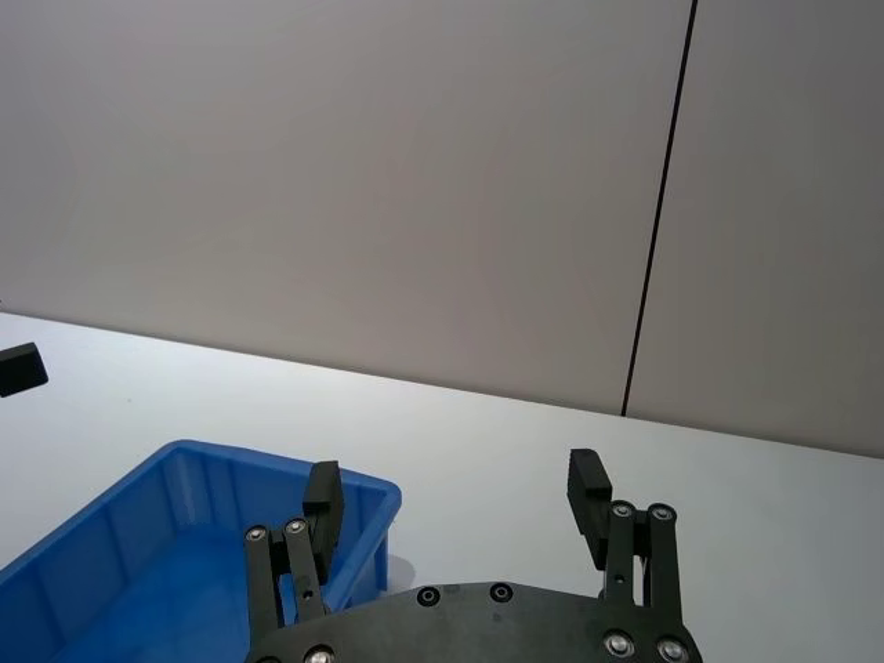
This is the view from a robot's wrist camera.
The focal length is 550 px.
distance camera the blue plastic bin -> 37.0 cm
